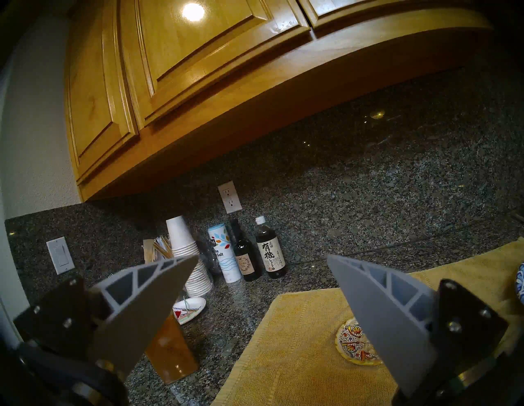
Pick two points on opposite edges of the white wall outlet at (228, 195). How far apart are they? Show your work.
Physical span: about 11.1 cm
Opposite edges: (224, 183), (234, 211)
Span in the image = sqrt((234 - 224)^2 + (211 - 183)^2) = 30 px
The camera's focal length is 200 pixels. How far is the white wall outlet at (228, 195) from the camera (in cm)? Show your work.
Depth = focal length * physical span / span in the image = 200 * 11.1 / 30 = 74.0 cm
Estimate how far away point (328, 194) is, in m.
0.61
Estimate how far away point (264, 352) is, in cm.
33.2
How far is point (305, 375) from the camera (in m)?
0.26
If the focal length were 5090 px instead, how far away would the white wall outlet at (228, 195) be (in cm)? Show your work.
Depth = focal length * physical span / span in the image = 5090 * 11.1 / 30 = 1883.3 cm
